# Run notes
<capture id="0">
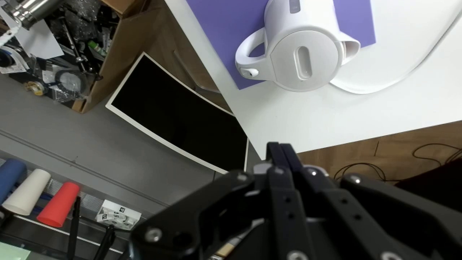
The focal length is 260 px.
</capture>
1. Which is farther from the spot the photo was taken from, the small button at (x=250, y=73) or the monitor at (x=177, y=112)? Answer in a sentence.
The monitor lies farther out.
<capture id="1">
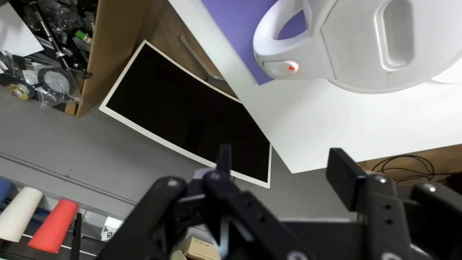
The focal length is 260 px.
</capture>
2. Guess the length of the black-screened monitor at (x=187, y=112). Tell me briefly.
736 mm or so.
